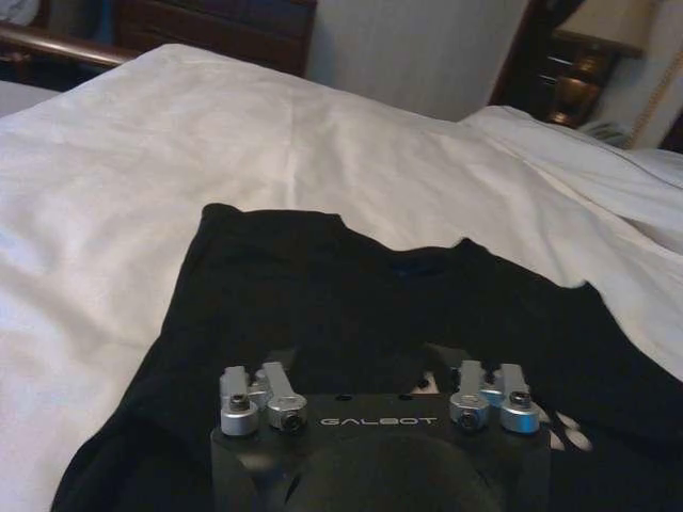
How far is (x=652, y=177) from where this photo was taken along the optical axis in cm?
87.6

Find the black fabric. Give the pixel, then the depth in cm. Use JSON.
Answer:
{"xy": [352, 300], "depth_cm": 34.9}

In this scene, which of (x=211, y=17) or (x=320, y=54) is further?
(x=320, y=54)

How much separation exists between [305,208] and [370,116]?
650mm

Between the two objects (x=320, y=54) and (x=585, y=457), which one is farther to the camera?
(x=320, y=54)

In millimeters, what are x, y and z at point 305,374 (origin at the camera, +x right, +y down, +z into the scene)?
(-24, 73, 270)

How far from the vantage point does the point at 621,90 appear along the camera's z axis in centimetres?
220.0

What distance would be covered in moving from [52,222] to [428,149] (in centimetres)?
72.0

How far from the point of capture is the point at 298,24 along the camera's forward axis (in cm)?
254.4

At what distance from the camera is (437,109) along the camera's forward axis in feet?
11.298

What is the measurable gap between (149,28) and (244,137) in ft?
7.698

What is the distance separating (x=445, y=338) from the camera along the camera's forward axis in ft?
1.143

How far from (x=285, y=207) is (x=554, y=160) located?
0.897 meters

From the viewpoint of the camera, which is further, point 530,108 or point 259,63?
point 530,108

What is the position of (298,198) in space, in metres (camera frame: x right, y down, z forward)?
(-0.054, -0.073, 0.499)

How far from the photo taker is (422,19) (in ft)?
10.113

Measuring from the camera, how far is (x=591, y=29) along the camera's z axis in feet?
6.530

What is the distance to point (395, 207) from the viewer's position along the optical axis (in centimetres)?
56.9
